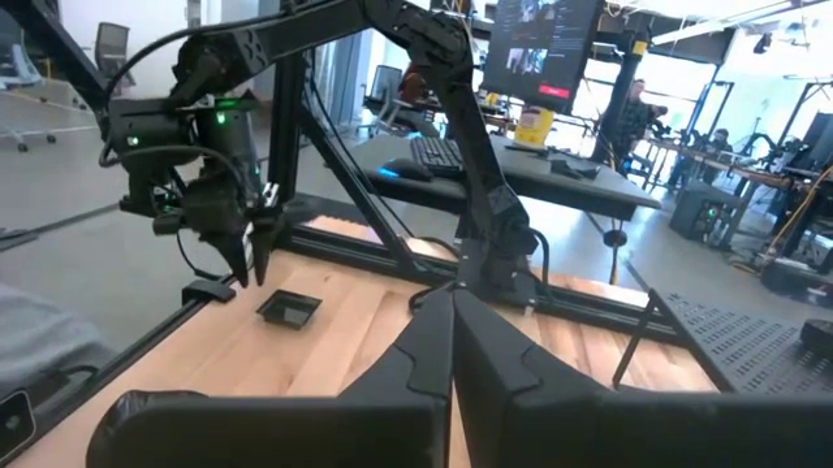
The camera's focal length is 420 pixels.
Q: Tell me how wide the square plate at pixel (289, 310) is. In cm, please.
A: 6.2
